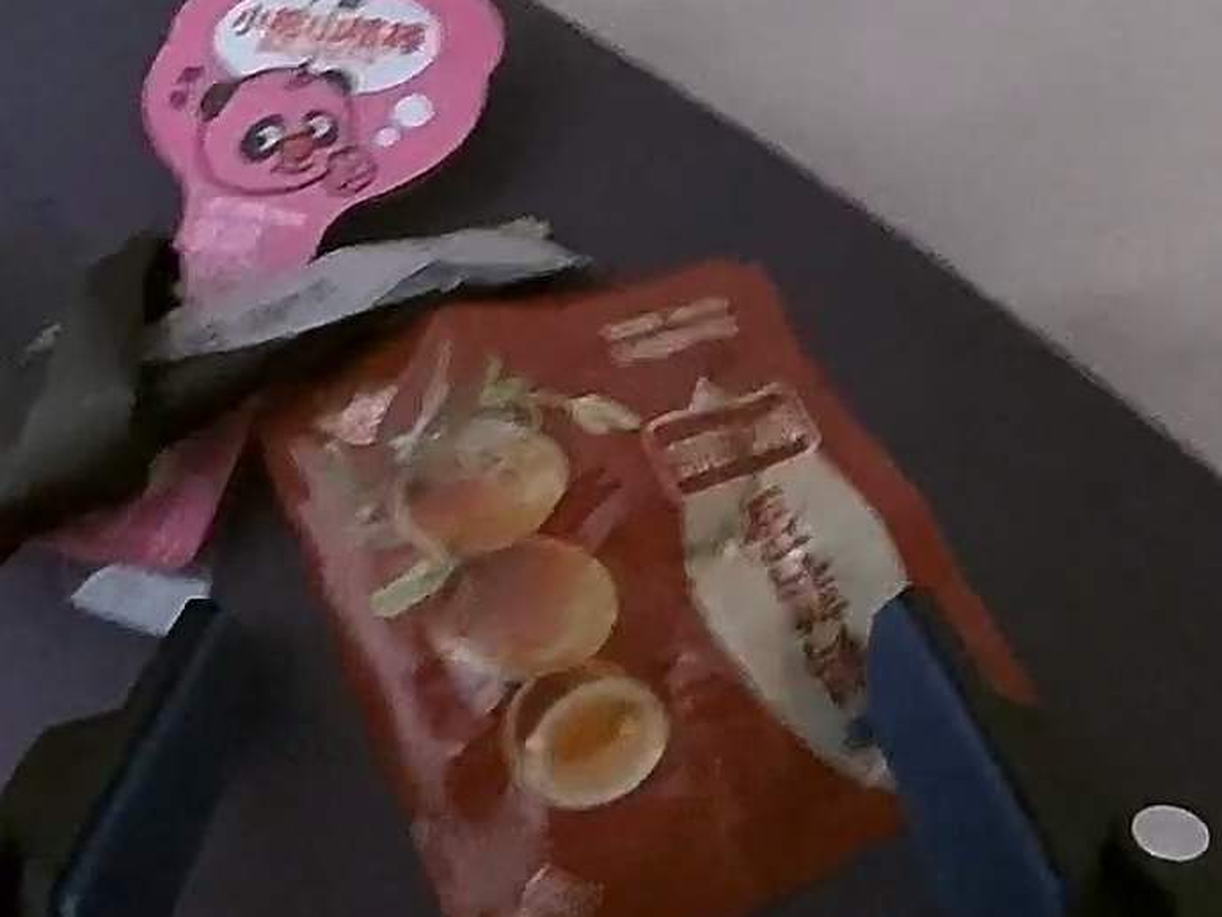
**Question:** To increase the gap between the pink panda lid @ <304, 89> and the crumpled black wrapper @ <59, 391> by moving only the pink panda lid @ <304, 89>, do I sweep it right or left in the image?
[a] left
[b] right
**Answer:** b

**Question:** If the items were listed from top to bottom as they appear in the image, would the pink panda lid @ <304, 89> come before the crumpled black wrapper @ <59, 391>?
[a] no
[b] yes
**Answer:** b

**Question:** Project the centers of the red snack wrapper @ <606, 603> and the pink panda lid @ <304, 89> onto the image's horizontal axis. Which end of the resulting interval, left or right, comes from the pink panda lid @ <304, 89>?
[a] right
[b] left
**Answer:** b

**Question:** Reading this photo left to right like a line of text, which comes first, the crumpled black wrapper @ <59, 391> or the red snack wrapper @ <606, 603>?
[a] the crumpled black wrapper
[b] the red snack wrapper
**Answer:** a

